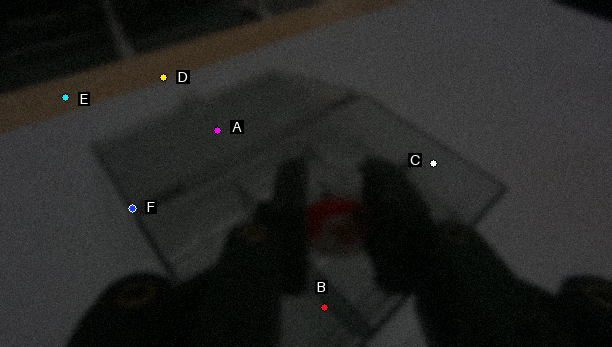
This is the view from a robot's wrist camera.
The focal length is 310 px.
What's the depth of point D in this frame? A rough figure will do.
0.35m.
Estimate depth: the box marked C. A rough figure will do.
0.23m.
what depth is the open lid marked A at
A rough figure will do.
0.27m.
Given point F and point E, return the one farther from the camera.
Point E.
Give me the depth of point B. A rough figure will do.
0.18m.
